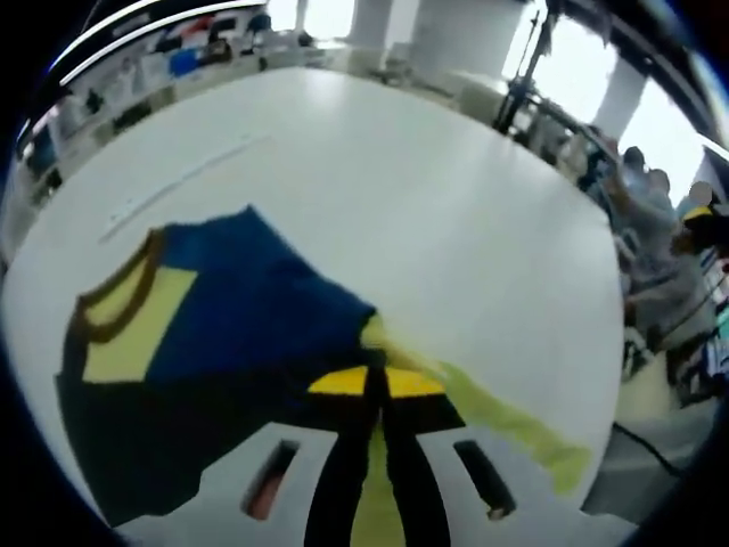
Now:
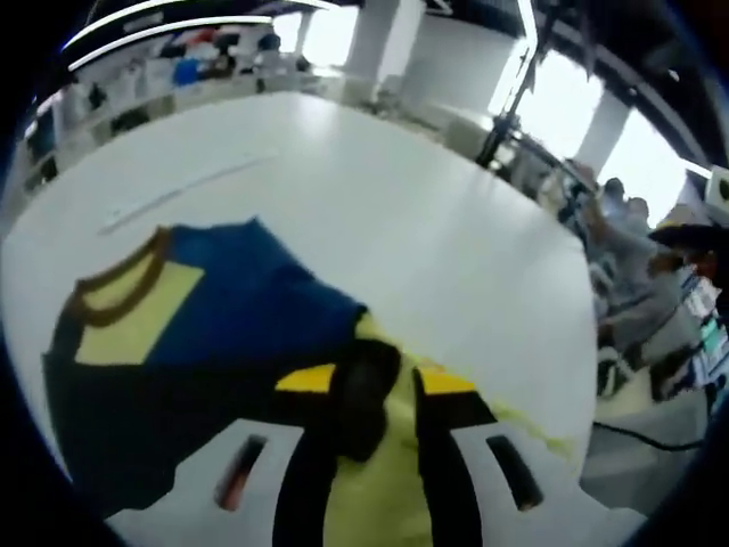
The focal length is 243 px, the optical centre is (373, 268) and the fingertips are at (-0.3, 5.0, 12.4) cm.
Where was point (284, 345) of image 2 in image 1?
[283, 354]
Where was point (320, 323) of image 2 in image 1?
[323, 322]
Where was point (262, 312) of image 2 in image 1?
[258, 317]
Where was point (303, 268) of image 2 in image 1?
[303, 261]
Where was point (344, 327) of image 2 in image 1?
[349, 327]
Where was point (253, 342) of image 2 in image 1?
[251, 351]
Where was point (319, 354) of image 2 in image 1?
[326, 357]
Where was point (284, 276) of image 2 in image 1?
[282, 272]
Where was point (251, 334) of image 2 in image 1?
[248, 342]
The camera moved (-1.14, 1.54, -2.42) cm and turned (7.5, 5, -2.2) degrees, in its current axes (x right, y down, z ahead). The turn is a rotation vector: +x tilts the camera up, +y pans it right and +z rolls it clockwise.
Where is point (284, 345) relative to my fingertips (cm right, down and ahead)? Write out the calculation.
Match in image 1: (283, 354)
Lens distortion: small
With the camera's turn undone = (283, 354) rotated by (-7.5, -5, 2.2) degrees = (248, 392)
Parallax in y = 392 − 345 = 47 px
Pixels from centre = 392 − 268 = 124 px
Depth = (focal length × move down − pixels from centre × move ahead) ÷ parallax = (243 × 1.54 − 124 × (-2.42)) ÷ 47 = (374.22 − (-300.08)) ÷ 47 = 674.3 ÷ 47 = 14.3 cm
Right of the camera ≈ -5.8 cm
Down from the camera ≈ 5.0 cm
Offset = (right, down, depth) − fingertips = (-5.8, 5.0, 14.3) − (-0.3, 5.0, 12.4) = (-5.5, 0.0, 1.9) cm
Is that point where the fingertips would close? no
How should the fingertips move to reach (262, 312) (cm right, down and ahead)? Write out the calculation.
Match in image 1: (258, 317)
Lens distortion: small
With the camera's turn undone = (258, 317) rotated by (-7.5, -5, 2.2) degrees = (223, 349)
Parallax in x = 223 − 262 = -39 px
Pixels from centre = 223 − 373 = -150 px
Depth = (focal length × move right − pixels from centre × move ahead) ÷ parallax = (243 × (-1.14) − (-150) × (-2.42)) ÷ (-39) = (-277.02 − 363) ÷ (-39) = -640.02 ÷ (-39) = 16.4 cm
Right of the camera ≈ -8.2 cm
Down from the camera ≈ 3.3 cm
Offset = (right, down, depth) − fingertips = (-8.2, 3.3, 16.4) − (-0.3, 5.0, 12.4) = (-7.9, -1.7, 4.0) cm
Is that point where the fingertips would close? no
